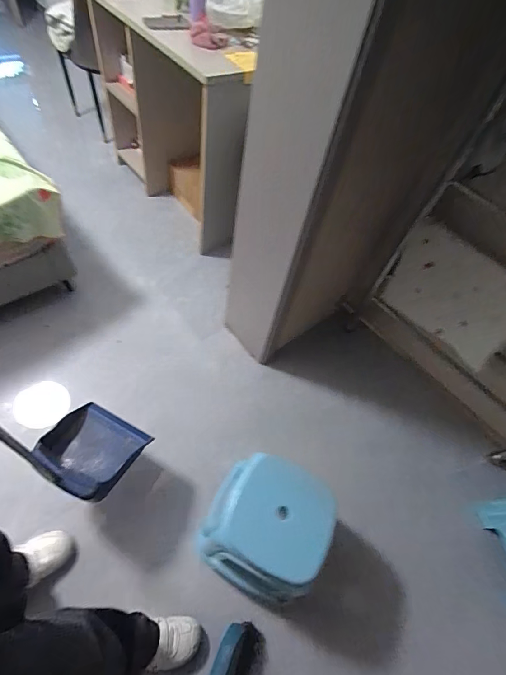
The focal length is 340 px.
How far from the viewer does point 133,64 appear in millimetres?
1414

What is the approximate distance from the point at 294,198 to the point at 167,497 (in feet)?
4.101

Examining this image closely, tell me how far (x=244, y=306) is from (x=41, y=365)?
31.93 inches

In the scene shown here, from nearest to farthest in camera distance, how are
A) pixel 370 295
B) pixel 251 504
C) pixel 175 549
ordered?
pixel 251 504 < pixel 175 549 < pixel 370 295

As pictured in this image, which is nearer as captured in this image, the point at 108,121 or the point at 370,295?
the point at 370,295

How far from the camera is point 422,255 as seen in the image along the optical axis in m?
1.088

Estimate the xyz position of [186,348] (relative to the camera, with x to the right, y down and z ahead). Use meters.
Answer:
(-0.273, 0.045, 1.405)

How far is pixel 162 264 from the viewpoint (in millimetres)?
1646

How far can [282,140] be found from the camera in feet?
4.036

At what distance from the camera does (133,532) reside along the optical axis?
108.0 centimetres

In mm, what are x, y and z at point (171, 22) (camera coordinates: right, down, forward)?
(-278, -1068, 1163)

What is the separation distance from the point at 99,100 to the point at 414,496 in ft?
7.791

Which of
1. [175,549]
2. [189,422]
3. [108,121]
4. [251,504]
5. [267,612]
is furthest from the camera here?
[108,121]

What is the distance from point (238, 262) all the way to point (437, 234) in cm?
82.4

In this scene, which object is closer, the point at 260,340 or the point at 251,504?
the point at 251,504

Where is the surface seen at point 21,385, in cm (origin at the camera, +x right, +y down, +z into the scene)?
(-82.0, 16.9, 121.4)

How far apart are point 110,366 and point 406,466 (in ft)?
3.859

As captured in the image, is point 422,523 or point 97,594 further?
point 422,523

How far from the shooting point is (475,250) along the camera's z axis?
0.996 metres

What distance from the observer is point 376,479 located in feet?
4.147

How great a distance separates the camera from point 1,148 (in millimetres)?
1229

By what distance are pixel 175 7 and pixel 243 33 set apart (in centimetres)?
26.3

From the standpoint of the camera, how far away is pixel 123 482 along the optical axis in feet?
3.930
